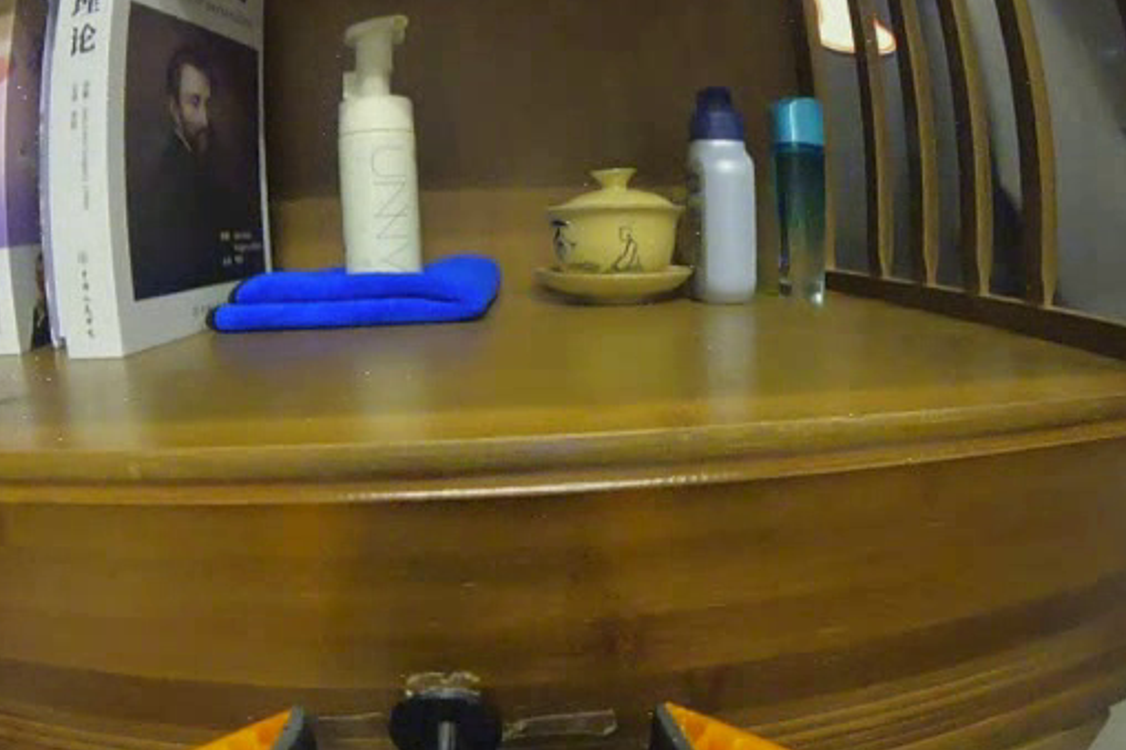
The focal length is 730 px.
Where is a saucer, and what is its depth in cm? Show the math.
Pixel: (593, 284)
Opposite edges: (545, 286), (682, 283)
Span in the image = √((682 - 545)² + (286 - 283)²) = 137 px
True span ≈ 7.6 cm
Distance from the camera = focal length × true span / span in the image = 730 × 7.6 / 137 = 40.5 cm
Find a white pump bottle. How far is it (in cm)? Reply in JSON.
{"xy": [377, 113], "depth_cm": 36.4}
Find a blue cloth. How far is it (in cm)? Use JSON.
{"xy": [288, 301], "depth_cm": 34.7}
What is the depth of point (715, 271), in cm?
38.2
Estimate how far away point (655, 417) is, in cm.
16.6
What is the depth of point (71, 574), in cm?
15.0
